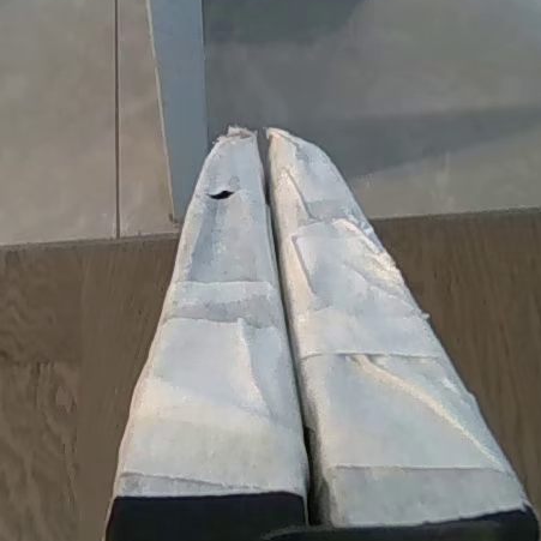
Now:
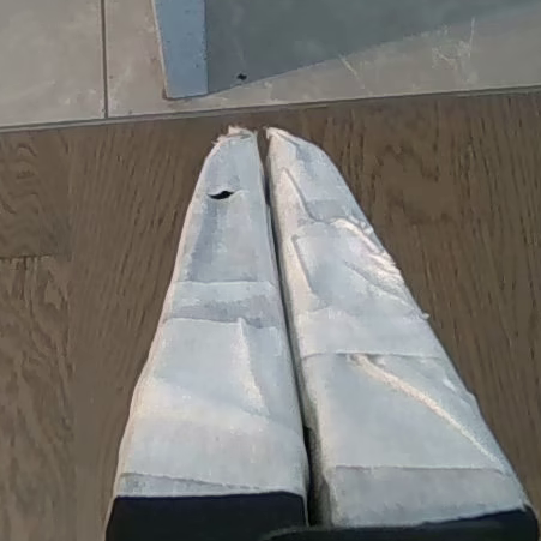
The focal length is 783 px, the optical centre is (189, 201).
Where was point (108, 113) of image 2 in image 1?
[119, 233]
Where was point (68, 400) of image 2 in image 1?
[75, 498]
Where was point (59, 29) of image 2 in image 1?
[77, 160]
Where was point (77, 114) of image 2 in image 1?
[91, 234]
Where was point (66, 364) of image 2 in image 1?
[74, 463]
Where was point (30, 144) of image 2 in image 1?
[47, 260]
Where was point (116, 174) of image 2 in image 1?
[126, 287]
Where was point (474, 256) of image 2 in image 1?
[459, 363]
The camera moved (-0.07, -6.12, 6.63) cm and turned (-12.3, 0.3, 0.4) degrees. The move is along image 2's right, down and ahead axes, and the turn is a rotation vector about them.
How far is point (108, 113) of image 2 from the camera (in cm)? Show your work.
Same point in image 1: (119, 233)
Lens distortion: small
With the camera's turn undone = (119, 233) rotated by (12.3, -0.3, -0.4) degrees = (113, 64)
Parallax in y = 64 - 113 = -49 px
Pixels from centre = 64 - 201 = -137 px
Depth = (focal length × move down - pixels from centre × move ahead) / parallax = (783 × (-6.12) - (-137) × 6.63) / (-49) = (-4791.96 - (-908.31)) / (-49) = -3883.65 / (-49) = 79.3 cm
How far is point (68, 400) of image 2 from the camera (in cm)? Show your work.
Same point in image 1: (75, 498)
Lens distortion: small
With the camera's turn undone = (75, 498) rotated by (12.3, -0.3, -0.4) degrees = (79, 319)
Parallax in y = 319 - 400 = -81 px
Pixels from centre = 319 - 201 = 118 px
Depth = (focal length × move down - pixels from centre × move ahead) / parallax = (783 × (-6.12) - 118 × 6.63) / (-81) = (-4791.96 - 782.34) / (-81) = -5574.3 / (-81) = 68.8 cm
